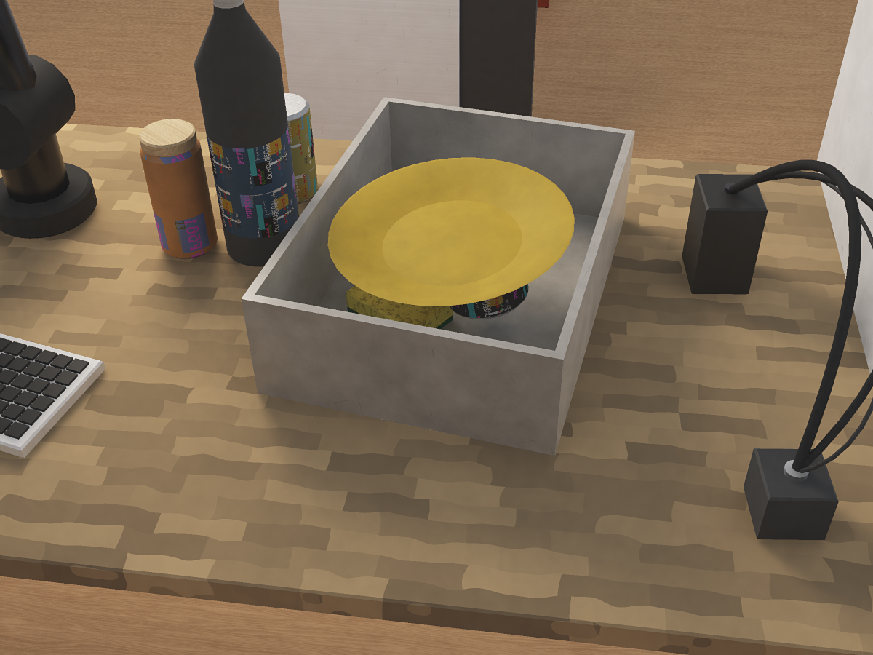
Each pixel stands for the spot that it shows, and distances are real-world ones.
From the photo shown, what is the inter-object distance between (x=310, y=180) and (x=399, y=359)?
0.411 metres

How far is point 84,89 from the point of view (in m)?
3.259

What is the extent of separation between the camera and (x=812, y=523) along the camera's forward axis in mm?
868

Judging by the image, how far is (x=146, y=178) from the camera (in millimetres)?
1144

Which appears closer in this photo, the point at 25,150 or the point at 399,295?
the point at 399,295

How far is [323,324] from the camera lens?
3.092 feet

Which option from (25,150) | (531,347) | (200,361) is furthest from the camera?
(25,150)

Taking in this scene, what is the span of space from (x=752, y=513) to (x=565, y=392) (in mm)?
192

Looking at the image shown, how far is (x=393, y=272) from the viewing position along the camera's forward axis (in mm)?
1033

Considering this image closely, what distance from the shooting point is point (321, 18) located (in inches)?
97.65

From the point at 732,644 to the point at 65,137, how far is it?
3.545ft

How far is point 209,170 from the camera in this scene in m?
1.349

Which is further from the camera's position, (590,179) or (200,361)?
(590,179)

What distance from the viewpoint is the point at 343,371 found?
0.974 meters

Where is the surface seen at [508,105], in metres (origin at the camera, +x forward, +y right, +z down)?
(2.571, 0.179, -0.548)

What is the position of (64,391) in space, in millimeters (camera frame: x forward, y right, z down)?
(1017, -364, 62)

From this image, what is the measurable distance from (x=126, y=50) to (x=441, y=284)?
280.4cm
